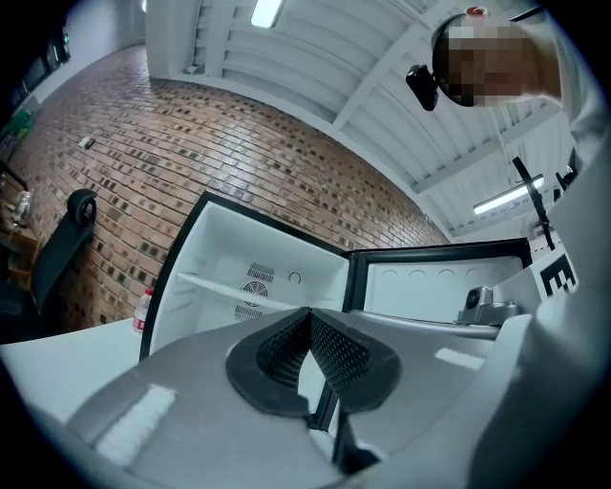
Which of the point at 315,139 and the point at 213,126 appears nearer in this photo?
the point at 213,126

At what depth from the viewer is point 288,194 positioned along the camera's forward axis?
2.572 feet

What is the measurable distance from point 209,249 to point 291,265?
0.255 m

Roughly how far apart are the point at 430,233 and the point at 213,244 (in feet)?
7.120

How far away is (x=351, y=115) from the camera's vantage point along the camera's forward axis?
1.201 m

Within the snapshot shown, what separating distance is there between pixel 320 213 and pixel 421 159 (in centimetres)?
166.0

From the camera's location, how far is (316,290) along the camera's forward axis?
1.417 ft

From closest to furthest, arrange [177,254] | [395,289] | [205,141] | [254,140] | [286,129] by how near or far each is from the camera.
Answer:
[177,254] → [395,289] → [205,141] → [254,140] → [286,129]

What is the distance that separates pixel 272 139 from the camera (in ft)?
2.796

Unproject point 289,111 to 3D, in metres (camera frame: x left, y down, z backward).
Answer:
(0.148, -1.153, -1.030)

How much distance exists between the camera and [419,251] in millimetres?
251

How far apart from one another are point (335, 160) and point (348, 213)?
0.464 meters

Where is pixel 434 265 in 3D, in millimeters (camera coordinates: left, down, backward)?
(-254, 52, -227)

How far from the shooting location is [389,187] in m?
1.307

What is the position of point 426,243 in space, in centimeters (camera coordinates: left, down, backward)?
(-138.5, 3.7, -138.3)

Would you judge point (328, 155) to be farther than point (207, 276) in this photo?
Yes

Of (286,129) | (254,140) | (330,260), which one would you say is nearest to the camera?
(330,260)

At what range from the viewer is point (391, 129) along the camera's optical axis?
1195 mm

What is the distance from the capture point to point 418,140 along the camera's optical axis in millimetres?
1175

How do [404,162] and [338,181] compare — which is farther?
[404,162]

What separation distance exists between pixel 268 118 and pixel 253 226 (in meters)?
1.107

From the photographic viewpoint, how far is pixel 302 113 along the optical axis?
1092 millimetres

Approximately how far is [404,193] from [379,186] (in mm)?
505
